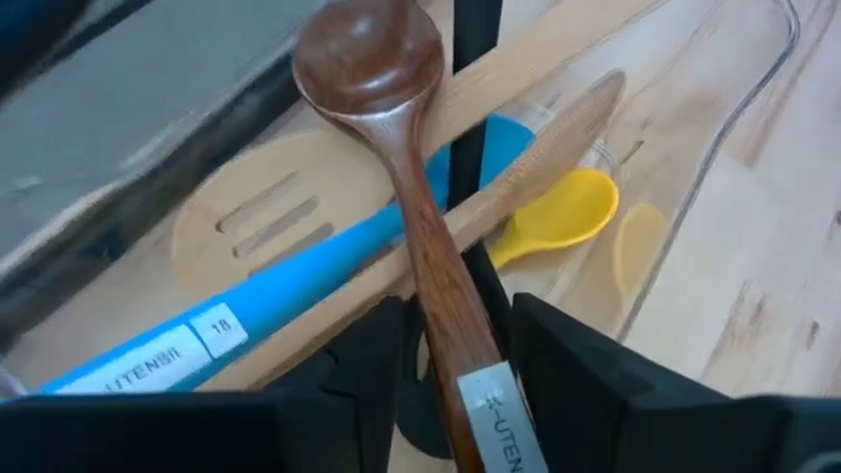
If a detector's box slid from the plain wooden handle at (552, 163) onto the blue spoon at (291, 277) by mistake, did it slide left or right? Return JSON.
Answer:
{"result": "left"}
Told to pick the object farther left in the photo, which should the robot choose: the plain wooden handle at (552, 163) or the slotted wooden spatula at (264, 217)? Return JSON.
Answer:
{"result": "the slotted wooden spatula"}
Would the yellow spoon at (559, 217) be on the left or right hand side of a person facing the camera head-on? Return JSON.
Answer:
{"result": "left"}
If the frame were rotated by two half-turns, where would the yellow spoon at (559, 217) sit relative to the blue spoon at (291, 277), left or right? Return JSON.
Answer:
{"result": "right"}
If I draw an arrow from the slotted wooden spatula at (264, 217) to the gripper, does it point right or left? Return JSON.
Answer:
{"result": "right"}
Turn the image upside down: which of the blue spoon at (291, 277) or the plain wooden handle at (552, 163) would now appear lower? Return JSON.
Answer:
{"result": "the plain wooden handle"}
